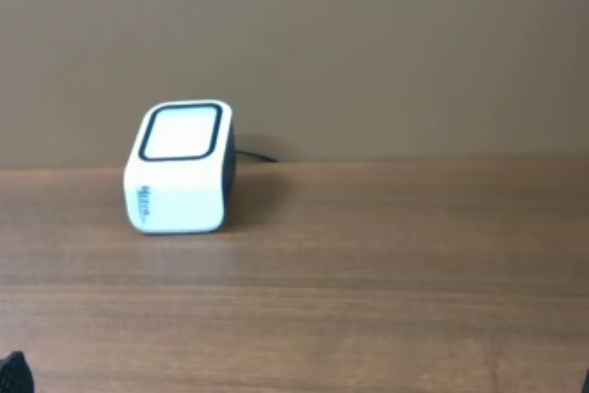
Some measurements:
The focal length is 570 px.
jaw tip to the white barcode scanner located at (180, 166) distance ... 42.2 centimetres
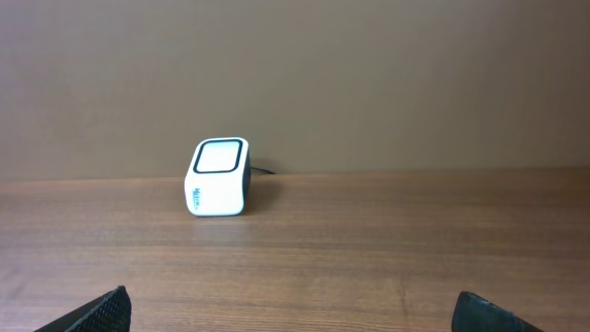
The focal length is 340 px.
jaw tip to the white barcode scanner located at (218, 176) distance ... 42.2 centimetres
